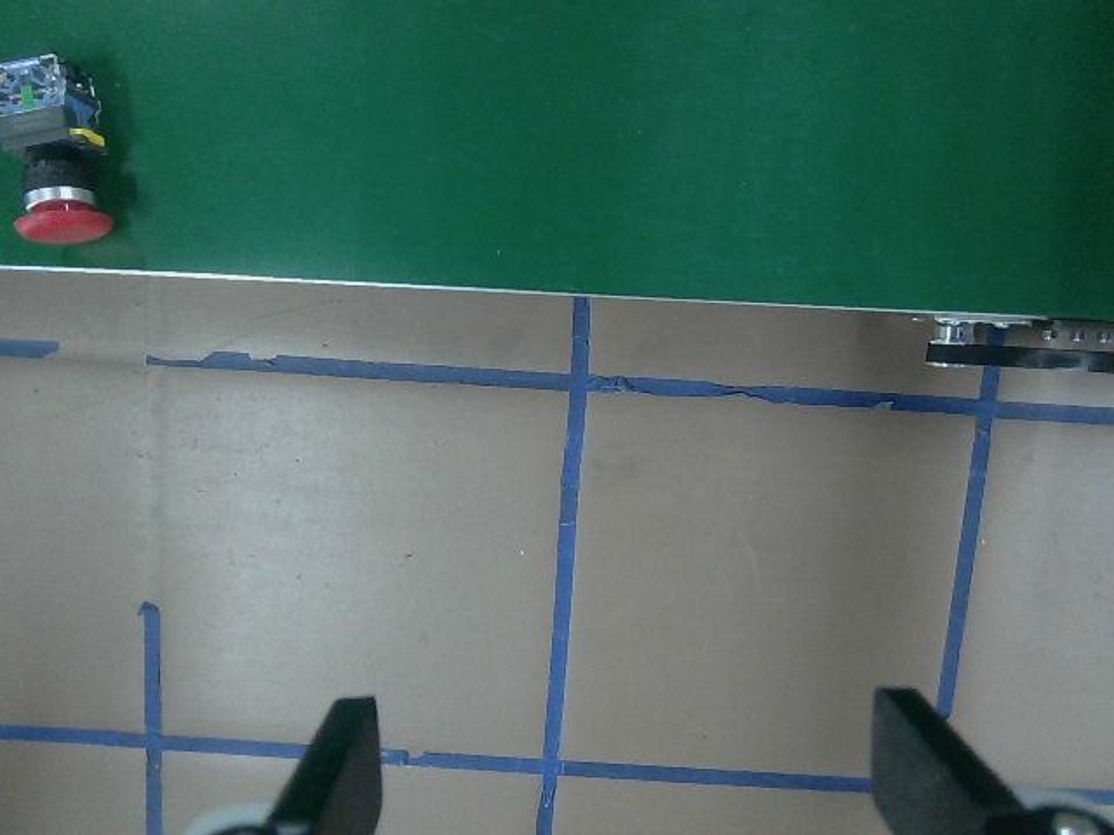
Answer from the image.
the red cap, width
2.1 centimetres
